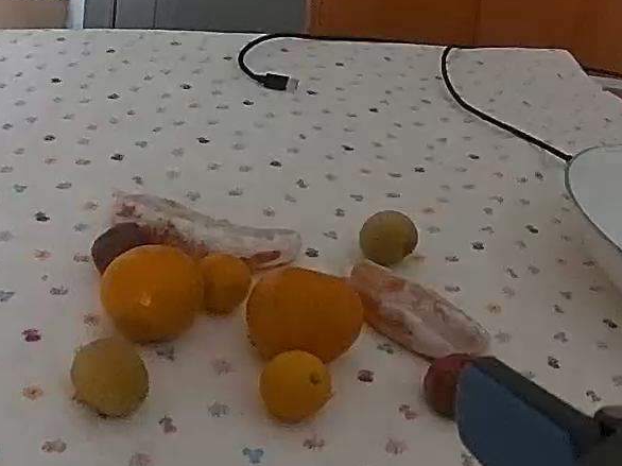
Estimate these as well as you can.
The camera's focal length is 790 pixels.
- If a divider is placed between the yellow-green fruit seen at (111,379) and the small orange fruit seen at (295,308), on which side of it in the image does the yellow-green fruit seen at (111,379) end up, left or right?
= left
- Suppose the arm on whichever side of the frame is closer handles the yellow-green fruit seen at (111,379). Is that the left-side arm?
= yes
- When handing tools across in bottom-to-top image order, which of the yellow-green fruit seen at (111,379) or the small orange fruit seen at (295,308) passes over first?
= the yellow-green fruit
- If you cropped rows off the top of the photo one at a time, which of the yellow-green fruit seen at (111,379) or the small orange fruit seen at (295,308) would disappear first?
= the small orange fruit
